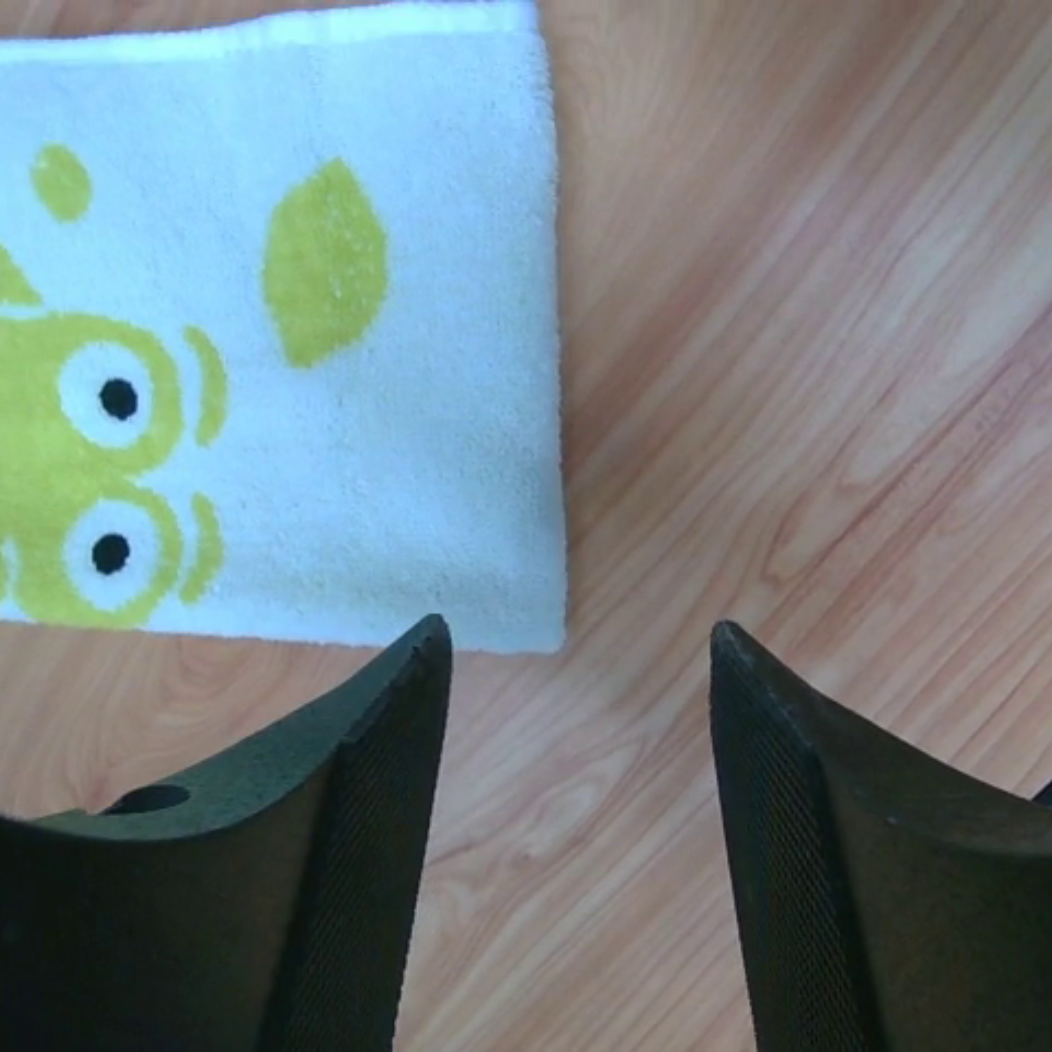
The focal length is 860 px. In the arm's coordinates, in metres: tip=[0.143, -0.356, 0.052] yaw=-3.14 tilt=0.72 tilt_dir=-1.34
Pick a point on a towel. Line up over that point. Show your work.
Towel: at (215, 345)
Where the gripper would land: (616, 594)
Error right in the image: about -0.084 m
Error up in the image: about 0.053 m
Image right, in the arm's axes = (cos(yaw), sin(yaw)) = (cos(-3.14), sin(-3.14)) = (-1.000, -0.002)
Image up, in the arm's axes = (-sin(yaw), cos(yaw)) = (0.002, -1.000)
Move = error right * image right + error up * image up = -0.084 * (-1.000, -0.002) + 0.053 * (0.002, -1.000) = (0.084, -0.053) m
Target = tip + move = (0.143, -0.356) + (0.084, -0.053) = (0.227, -0.409) m
Length of the move = sqrt(0.084^2 + (-0.053)^2) = 0.099 m
Lined up already (within 0.02 m)? 0.099 >= 0.02, so no
